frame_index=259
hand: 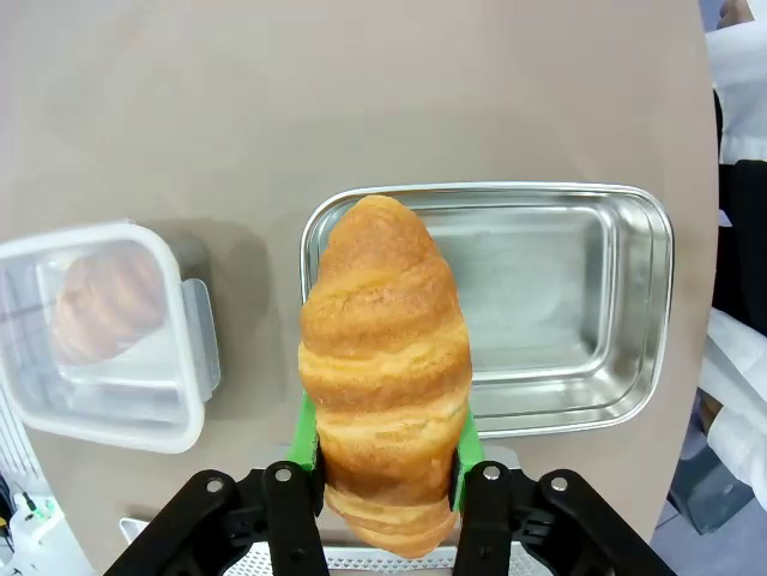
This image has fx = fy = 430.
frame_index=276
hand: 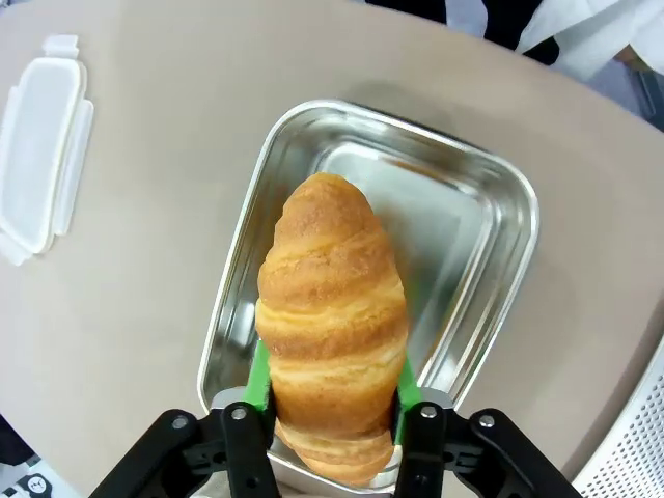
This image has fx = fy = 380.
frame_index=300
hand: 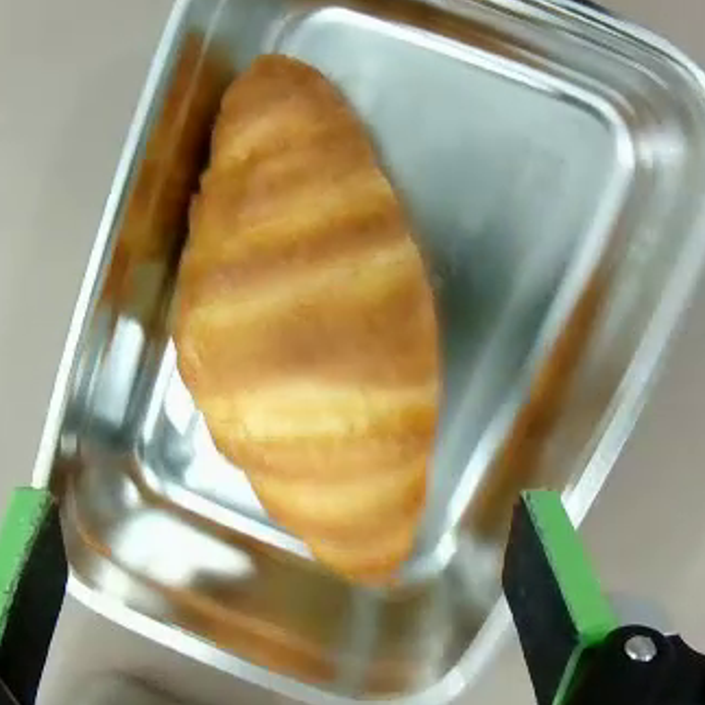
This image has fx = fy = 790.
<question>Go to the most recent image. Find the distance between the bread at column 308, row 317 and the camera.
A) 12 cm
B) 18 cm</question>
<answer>B</answer>
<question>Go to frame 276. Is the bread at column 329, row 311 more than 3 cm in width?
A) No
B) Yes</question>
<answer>B</answer>
